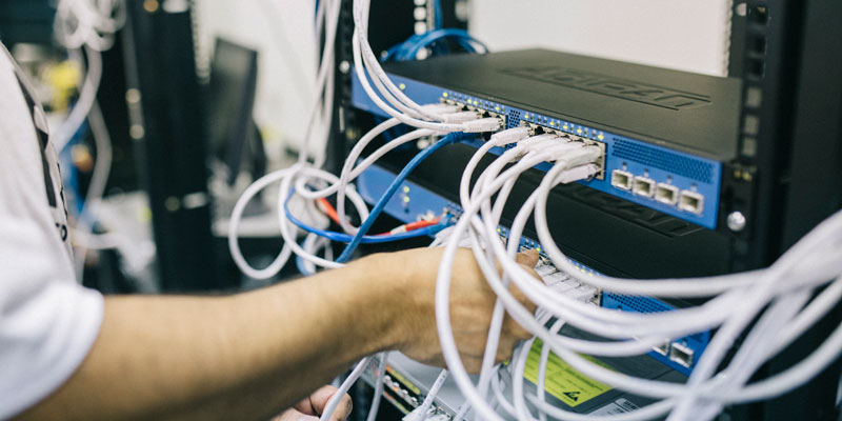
* **larger camera distance the network switch at (601, 114) or the blue network switch at (436, 206):** The blue network switch
* **depth to point (581, 0):** 46 in
* **the blue network switch at (436, 206) to the network switch at (601, 114) dist:** 7 in
* **distant one of point (837, 264), point (695, 21):** Point (695, 21)
* **point (757, 17) depth estimate:** 22 in
* **3D dist point (581, 0) to point (757, 17):** 25 in
* **point (837, 264)–point (695, 21) distance:** 23 in
